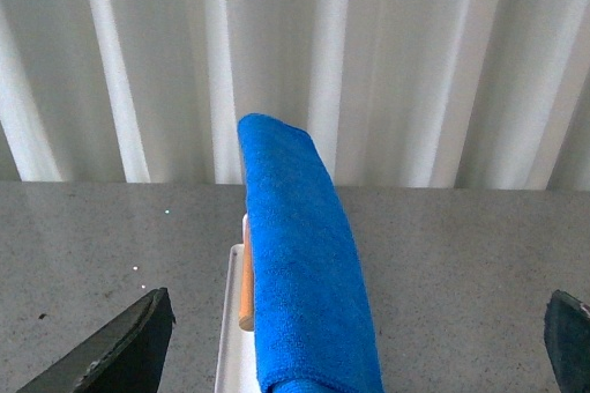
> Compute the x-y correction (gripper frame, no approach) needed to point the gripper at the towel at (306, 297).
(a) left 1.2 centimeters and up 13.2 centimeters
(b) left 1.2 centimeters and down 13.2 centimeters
(b)
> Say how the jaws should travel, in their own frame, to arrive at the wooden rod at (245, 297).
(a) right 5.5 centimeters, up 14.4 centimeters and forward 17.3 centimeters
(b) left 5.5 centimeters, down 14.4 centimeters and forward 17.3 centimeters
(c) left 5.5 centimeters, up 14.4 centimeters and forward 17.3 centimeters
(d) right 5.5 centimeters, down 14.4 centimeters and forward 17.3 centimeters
(b)
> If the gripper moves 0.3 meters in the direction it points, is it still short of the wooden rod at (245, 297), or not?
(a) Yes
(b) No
(b)
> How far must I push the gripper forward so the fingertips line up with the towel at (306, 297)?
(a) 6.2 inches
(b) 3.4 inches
(a)
